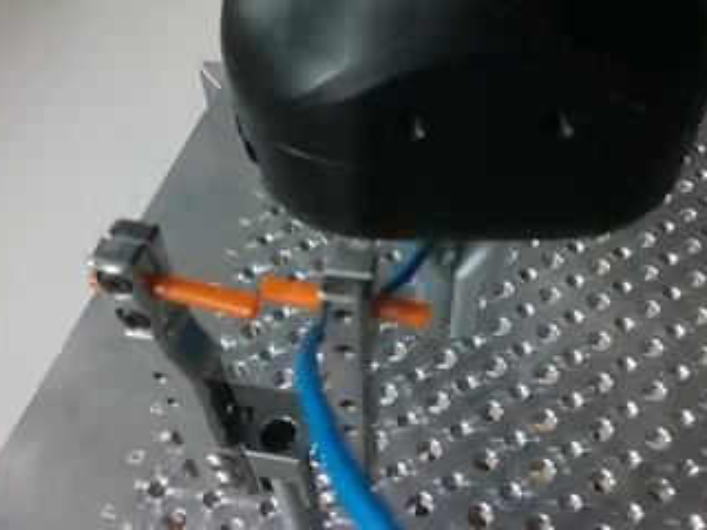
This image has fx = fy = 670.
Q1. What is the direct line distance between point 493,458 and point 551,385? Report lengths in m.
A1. Approximately 0.038 m.

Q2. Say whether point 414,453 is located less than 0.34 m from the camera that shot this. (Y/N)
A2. Y

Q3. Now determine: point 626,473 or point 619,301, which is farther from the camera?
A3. Point 619,301 is farther.

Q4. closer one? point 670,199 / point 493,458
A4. Closer: point 493,458

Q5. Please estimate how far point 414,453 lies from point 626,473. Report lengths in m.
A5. It comes to 0.075 m.

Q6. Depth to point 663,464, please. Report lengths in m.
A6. Approximately 0.232 m.

